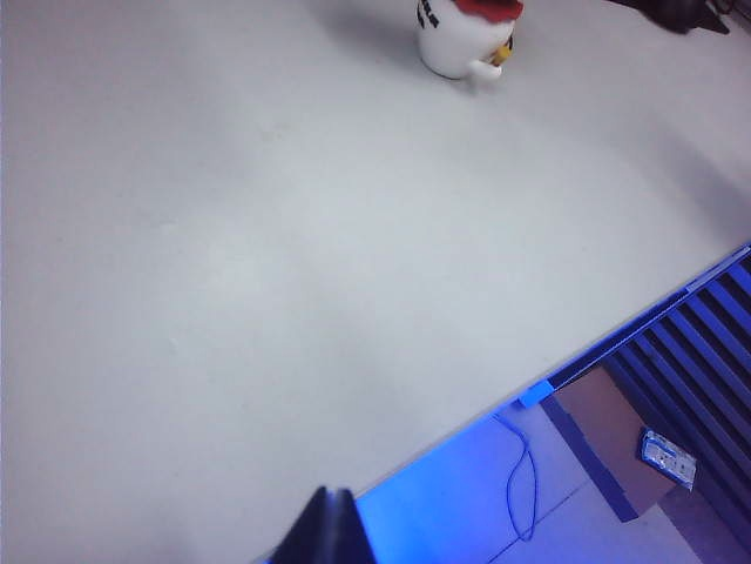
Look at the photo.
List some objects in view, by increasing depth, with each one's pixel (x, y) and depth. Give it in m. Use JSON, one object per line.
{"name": "white ceramic mug", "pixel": [453, 44], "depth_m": 0.283}
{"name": "brown cardboard box", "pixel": [596, 421], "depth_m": 1.128}

